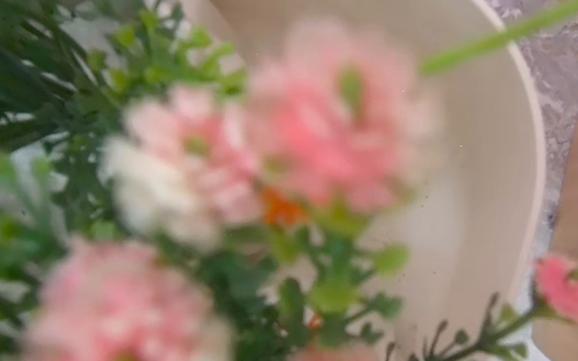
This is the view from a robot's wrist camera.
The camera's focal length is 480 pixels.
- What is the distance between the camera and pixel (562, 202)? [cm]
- Somewhere near 16.7 centimetres.
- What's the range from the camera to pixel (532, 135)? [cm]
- It's about 10.5 centimetres away.
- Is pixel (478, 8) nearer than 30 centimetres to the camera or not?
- Yes.
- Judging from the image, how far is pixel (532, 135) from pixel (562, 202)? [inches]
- 3.2 inches
